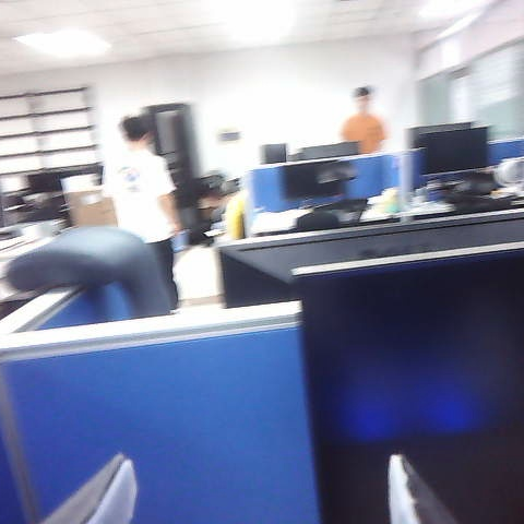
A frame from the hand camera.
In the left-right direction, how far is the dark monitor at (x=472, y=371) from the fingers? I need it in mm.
166 to the right
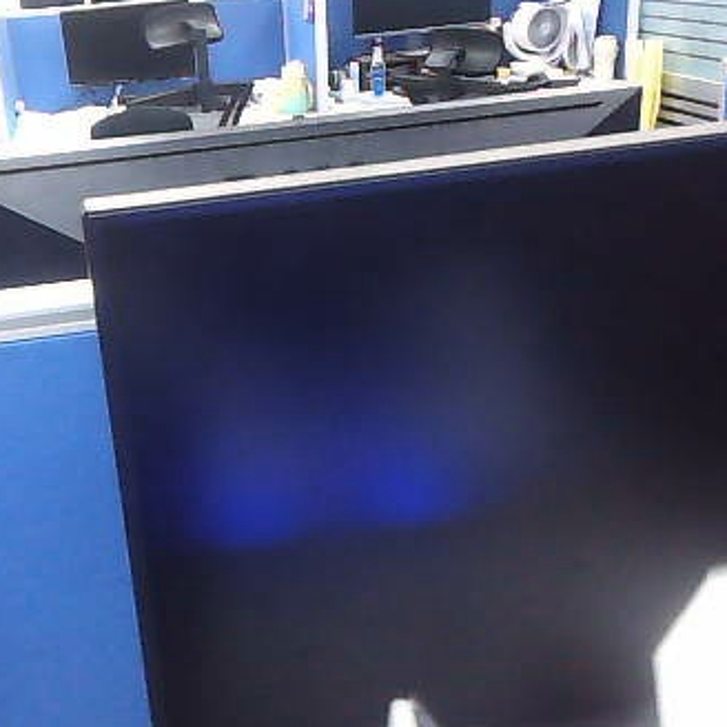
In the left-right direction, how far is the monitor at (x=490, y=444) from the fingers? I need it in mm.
141 to the right
